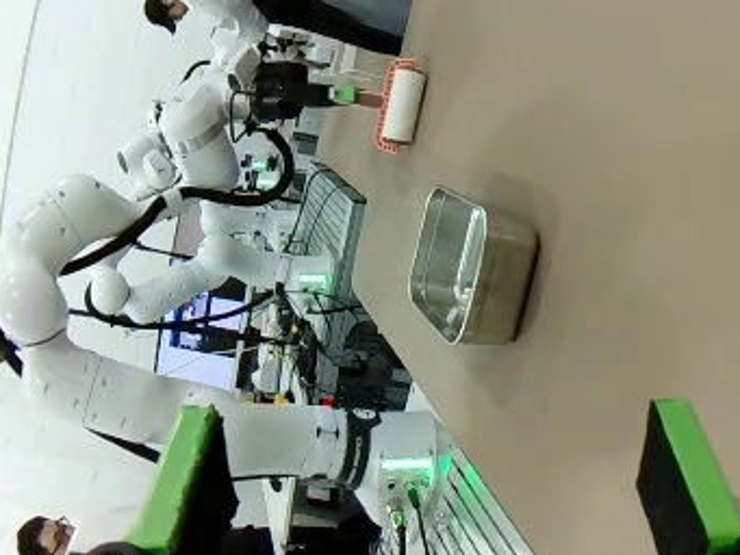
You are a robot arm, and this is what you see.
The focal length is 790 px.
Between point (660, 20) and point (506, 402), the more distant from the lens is point (506, 402).
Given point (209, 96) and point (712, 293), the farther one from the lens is point (209, 96).
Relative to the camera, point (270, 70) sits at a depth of 121.0 centimeters.
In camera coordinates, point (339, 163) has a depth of 257.8 centimeters.
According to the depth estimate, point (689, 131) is 48.2 centimeters from the camera.
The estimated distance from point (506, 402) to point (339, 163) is 196.3 centimeters.
